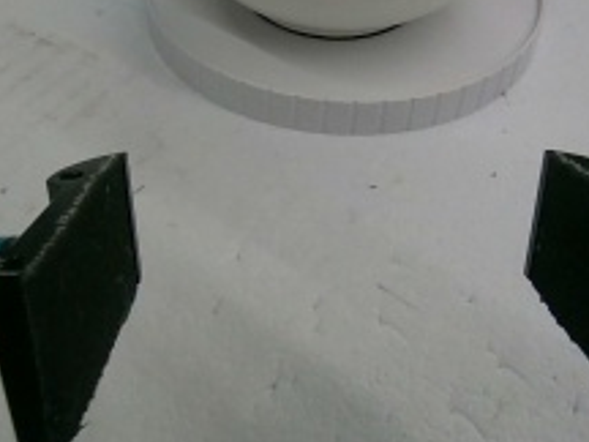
Question: For pixel <298, 309> and pixel <55, 266>, whose distance to the camera is larger?
[1] pixel <298, 309> [2] pixel <55, 266>
Answer: 1

Question: What is the depth value of pixel <522, 167>?
[1] 0.20 m [2] 0.11 m
Answer: 1

Question: Need depth of pixel <415, 107> from the camera.
[1] 0.33 m [2] 0.13 m [3] 0.21 m [4] 0.08 m
Answer: 3

Question: Estimate the distance that separates pixel <344, 137> and pixel <298, 309>.
[1] 0.15 m [2] 0.07 m
Answer: 2

Question: does pixel <344, 137> exceed 0.1 m in distance from the camera
[1] No [2] Yes
Answer: 2

Question: So how far away from us is pixel <331, 396> in this picture?
[1] 0.15 m [2] 0.07 m [3] 0.04 m
Answer: 1

Question: What is the depth value of pixel <107, 211>?
[1] 0.05 m [2] 0.02 m [3] 0.10 m [4] 0.19 m
Answer: 3

